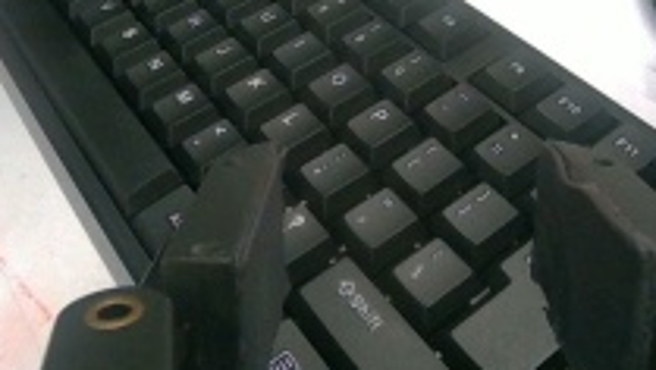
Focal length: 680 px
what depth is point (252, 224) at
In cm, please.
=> approx. 8 centimeters
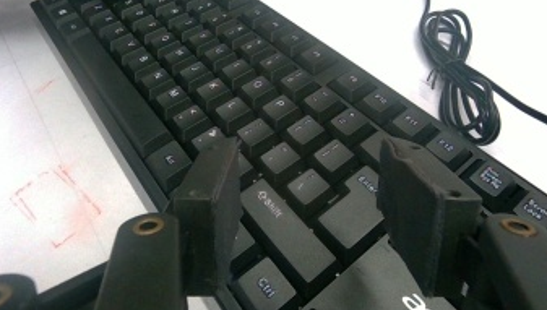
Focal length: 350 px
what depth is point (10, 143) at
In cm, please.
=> approx. 20 centimeters
